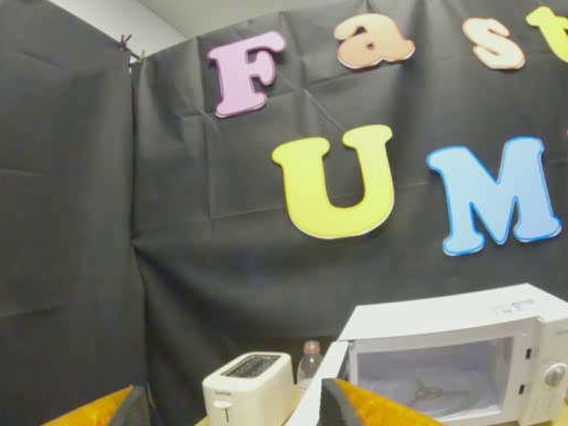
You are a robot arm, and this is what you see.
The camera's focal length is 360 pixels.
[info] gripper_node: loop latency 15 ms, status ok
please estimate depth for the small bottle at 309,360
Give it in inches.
about 26.6 inches
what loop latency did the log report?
15 ms
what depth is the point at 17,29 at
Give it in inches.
about 29.5 inches
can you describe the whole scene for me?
a black cloth backdrop hangs behind a few kitchen items, with large cut-out letters in several colours stuck on it. below are a toaster, a clear plastic bottle and a microwave with its door open. parts of the gripper with orange pads poke in at the bottom edge.
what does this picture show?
a toaster, a bottle and an open microwave sit in front of a dark curtain decorated with big colourful letters.
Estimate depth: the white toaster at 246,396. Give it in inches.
about 23.2 inches
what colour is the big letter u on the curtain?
the letter u is yellow.
